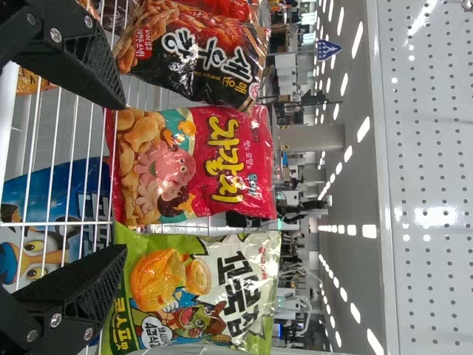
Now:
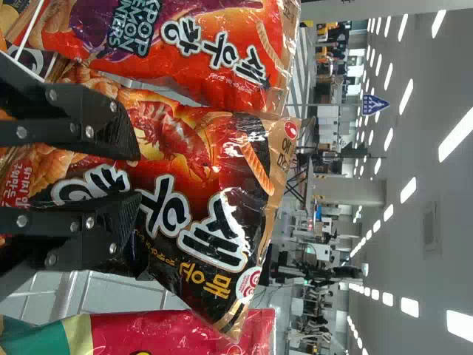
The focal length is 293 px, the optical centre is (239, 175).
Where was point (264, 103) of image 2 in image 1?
[249, 13]
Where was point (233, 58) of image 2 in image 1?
out of view
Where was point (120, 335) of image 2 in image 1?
[202, 114]
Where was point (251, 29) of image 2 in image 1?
out of view
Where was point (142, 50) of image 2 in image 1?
out of view
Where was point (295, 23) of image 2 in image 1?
out of view
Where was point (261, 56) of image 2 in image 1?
out of view
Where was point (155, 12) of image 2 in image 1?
out of view
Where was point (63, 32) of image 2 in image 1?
out of view
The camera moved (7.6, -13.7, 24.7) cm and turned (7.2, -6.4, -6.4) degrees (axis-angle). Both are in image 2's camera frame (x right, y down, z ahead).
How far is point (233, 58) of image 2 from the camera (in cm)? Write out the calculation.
Same point in image 1: out of view, so can't triangulate
Estimated depth ≈ 24.0 cm
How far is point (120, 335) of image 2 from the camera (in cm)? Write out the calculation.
Same point in image 1: (202, 114)
Lens distortion: small
Corrected for the turn = (202, 114) rotated by (-7.2, 6.4, 6.4) degrees = (240, 150)
Shift in y = 150 − 335 = -185 px
Pixels from centre = 150 − 175 = -25 px
Depth = (focal length × move down − pixels from centre × move ahead) ÷ shift = (293 × (-13.7) − (-25) × 24.7) ÷ (-185) = (-4014.1 − (-617.5)) ÷ (-185) = -3396.6 ÷ (-185) = 18.4 cm
